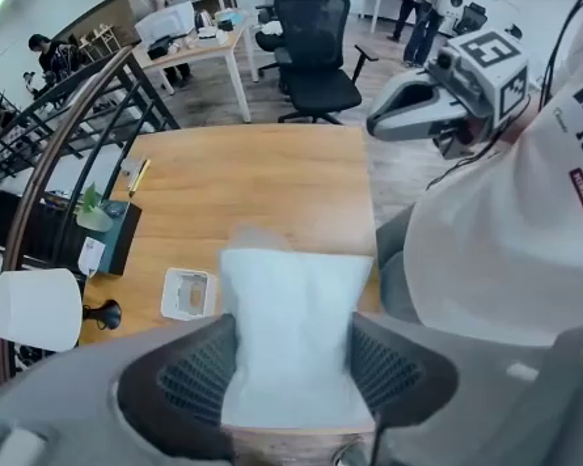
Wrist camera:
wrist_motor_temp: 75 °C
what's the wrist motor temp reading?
The wrist motor temperature reads 75 °C.
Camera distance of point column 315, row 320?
Approx. 0.088 m
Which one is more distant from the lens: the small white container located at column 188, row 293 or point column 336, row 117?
Point column 336, row 117
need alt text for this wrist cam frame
A gripper holds a soft white item above a wooden table in a busy office.
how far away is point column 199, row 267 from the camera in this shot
Approx. 0.552 m
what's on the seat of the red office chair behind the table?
The chair is black, not red.
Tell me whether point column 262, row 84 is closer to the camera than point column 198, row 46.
No
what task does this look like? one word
Picking
